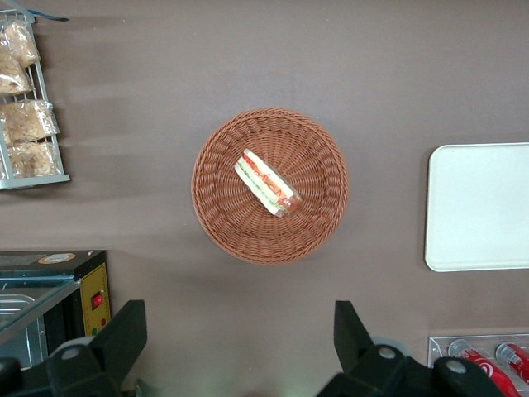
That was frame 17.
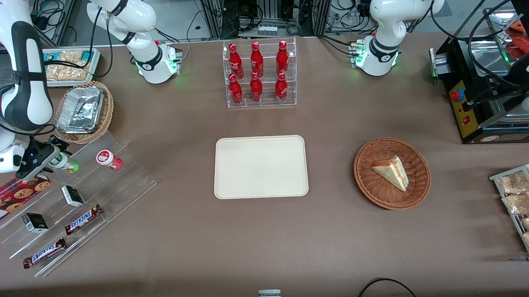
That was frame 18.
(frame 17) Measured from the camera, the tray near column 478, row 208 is 63 centimeters away.
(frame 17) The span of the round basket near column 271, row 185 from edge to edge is 27 centimeters.
